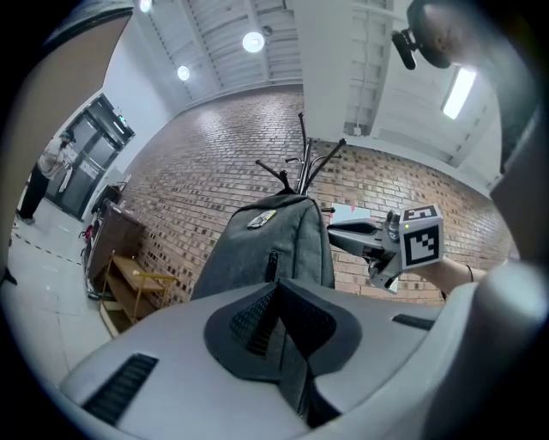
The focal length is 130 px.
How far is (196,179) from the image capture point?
4.179 feet

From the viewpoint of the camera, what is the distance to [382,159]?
1015 millimetres

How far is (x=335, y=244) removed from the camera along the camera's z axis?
0.738 ft

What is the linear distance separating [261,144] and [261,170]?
434mm

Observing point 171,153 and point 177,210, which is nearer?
point 177,210

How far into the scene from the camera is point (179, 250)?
932 millimetres

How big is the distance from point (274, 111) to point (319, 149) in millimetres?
1277

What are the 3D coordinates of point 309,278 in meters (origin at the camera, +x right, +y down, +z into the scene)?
(0.047, 0.085, 0.170)

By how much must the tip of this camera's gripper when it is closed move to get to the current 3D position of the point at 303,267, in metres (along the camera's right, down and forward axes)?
(0.031, 0.018, 0.070)

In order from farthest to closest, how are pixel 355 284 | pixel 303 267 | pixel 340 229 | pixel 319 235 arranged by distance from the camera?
pixel 355 284, pixel 340 229, pixel 319 235, pixel 303 267

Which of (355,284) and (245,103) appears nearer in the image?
(355,284)

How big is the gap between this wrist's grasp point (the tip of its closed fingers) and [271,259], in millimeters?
84

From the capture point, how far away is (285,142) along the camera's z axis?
1.302 m

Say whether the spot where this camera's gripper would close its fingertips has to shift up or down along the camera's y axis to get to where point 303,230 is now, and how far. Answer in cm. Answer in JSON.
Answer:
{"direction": "up", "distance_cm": 3.3}

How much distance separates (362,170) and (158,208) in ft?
7.121

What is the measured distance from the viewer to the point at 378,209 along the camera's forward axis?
0.818 m

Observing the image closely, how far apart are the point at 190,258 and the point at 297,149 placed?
138.1cm

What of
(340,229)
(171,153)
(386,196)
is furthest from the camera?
(171,153)

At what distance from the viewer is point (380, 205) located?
2.705ft

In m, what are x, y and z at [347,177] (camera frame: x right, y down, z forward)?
(0.598, -0.344, 0.975)

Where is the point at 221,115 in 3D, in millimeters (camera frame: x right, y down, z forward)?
(-1072, -2032, 2043)

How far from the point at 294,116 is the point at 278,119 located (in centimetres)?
24.6

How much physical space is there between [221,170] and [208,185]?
20.8 cm

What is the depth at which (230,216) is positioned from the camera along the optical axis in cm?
99.7

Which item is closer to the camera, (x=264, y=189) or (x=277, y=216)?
(x=277, y=216)

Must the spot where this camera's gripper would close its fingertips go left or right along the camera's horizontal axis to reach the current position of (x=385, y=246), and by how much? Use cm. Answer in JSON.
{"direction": "right", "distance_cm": 15.5}

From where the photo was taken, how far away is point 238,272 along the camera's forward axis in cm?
18.9
